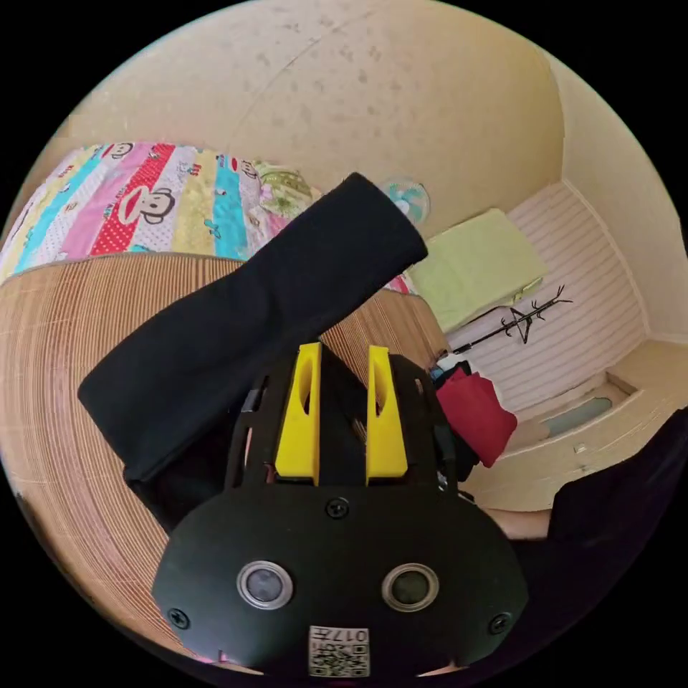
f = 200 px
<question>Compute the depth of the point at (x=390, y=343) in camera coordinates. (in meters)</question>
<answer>0.795m</answer>
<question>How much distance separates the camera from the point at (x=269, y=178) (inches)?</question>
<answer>27.5in</answer>
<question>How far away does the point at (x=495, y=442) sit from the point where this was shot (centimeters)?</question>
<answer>55.7cm</answer>
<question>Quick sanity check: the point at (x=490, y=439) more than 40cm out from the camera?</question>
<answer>yes</answer>
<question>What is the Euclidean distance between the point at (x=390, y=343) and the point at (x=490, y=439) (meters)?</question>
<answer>0.523m</answer>
